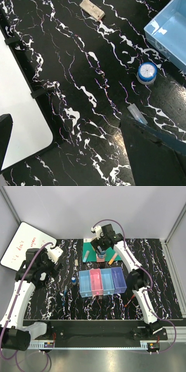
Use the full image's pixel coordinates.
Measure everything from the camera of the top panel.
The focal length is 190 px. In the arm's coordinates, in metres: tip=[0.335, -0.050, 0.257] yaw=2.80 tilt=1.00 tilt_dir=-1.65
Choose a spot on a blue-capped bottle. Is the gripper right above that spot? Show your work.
Blue-capped bottle: at (146, 72)
Spot straight below the gripper: (113, 114)
Error right in the picture: about 0.062 m
Error up in the picture: about 0.069 m
Picture right, in the arm's axes = (cos(yaw), sin(yaw)) = (cos(2.80), sin(2.80)) = (-0.942, 0.335)
Picture up, in the arm's axes = (-sin(yaw), cos(yaw)) = (-0.335, -0.942)
Move = error right * picture right + error up * picture up = 0.062 * (-0.942, 0.335) + 0.069 * (-0.335, -0.942) = (-0.082, -0.044) m
Goal = tip + move = (0.335, -0.050) + (-0.082, -0.044) = (0.253, -0.094) m
Length of the move = sqrt((-0.082)^2 + (-0.044)^2) = 0.093 m
Lined up (within 0.02 m)? 0.093 >= 0.02, so no
